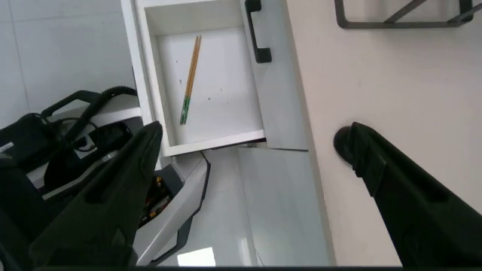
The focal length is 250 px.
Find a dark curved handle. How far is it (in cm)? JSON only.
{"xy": [87, 96], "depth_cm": 74.7}
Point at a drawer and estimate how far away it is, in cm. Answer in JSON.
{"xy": [236, 116], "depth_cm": 64.1}
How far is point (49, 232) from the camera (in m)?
0.07
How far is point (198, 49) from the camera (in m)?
0.63
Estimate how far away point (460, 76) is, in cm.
27.1
